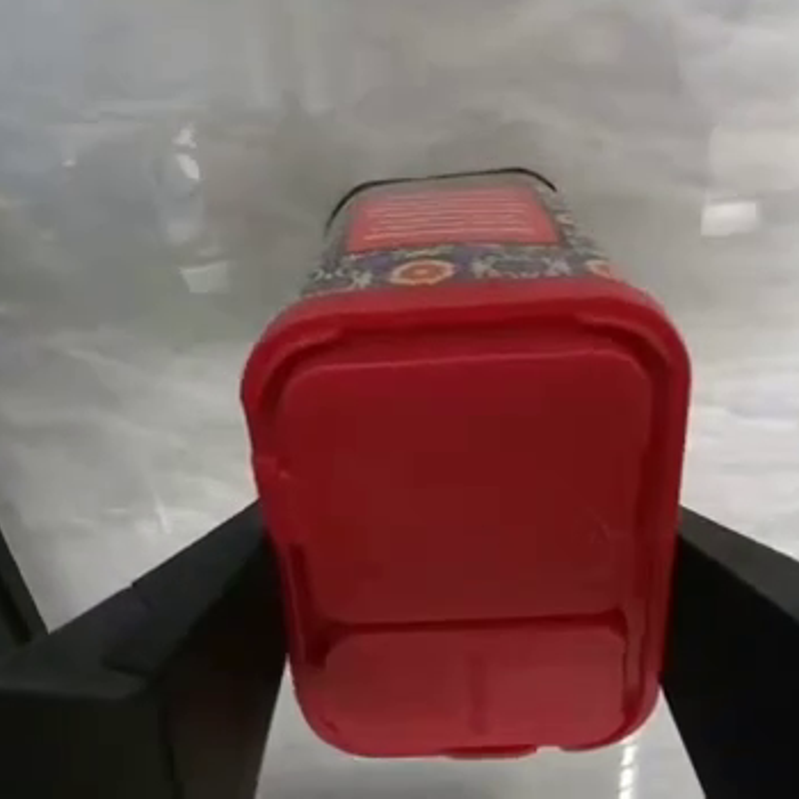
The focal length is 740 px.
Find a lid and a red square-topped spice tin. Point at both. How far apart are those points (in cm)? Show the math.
Lid: pixel (297, 587), depth ≈ 8.7 cm
Red square-topped spice tin: pixel (457, 526), depth ≈ 8.4 cm
Offset in the image plane ≈ 2.0 cm
Depth offset = 8.7 - 8.4 = 0.3 cm
Total distance = √(offset in the image plane² + depth offset²) = √(2.0² + 0.3²) = 2.0 cm
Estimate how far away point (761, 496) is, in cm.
17.8
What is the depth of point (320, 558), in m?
0.09
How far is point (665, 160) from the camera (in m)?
0.14
